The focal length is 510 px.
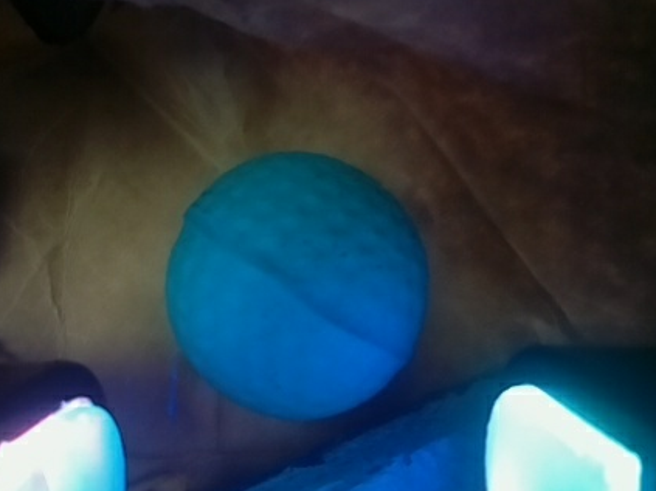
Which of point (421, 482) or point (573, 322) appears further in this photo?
point (573, 322)

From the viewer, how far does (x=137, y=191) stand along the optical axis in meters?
0.092

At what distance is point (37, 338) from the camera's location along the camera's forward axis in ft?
0.277

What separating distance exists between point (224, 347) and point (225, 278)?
0.034ft

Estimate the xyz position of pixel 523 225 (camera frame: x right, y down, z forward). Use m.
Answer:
(0.038, -0.004, 0.101)

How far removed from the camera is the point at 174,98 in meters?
0.095

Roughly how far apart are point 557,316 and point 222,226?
0.068m

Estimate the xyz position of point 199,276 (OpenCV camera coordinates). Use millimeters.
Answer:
(-19, 5, 74)

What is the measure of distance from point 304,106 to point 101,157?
0.130ft

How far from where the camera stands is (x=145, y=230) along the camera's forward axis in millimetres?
91

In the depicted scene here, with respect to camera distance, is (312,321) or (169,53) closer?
(312,321)

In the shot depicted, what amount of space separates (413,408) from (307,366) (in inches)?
1.09

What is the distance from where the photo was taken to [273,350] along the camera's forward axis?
74mm

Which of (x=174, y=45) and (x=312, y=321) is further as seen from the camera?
(x=174, y=45)

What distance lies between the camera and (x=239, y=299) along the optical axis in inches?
2.86

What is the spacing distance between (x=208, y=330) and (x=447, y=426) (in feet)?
0.129

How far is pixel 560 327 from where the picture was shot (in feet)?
0.332

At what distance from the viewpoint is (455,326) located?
0.097 m

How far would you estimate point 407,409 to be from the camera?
0.092 metres

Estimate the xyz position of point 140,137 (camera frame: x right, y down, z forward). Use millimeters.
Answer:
(-35, -20, 94)

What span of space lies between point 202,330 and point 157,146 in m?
0.039
